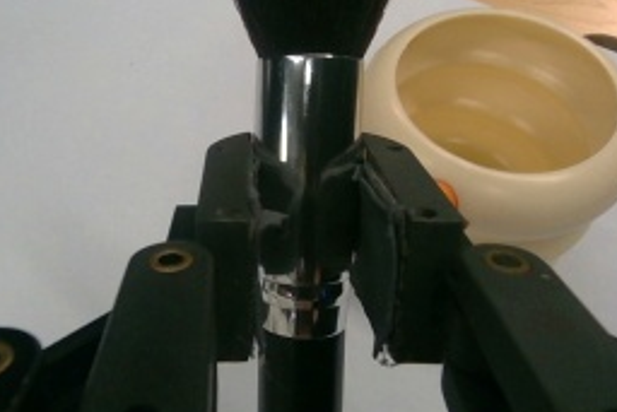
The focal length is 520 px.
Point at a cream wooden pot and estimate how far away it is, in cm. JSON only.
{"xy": [495, 92], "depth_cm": 23.9}
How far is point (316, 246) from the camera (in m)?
0.084
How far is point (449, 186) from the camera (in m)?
0.173
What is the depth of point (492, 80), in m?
0.234
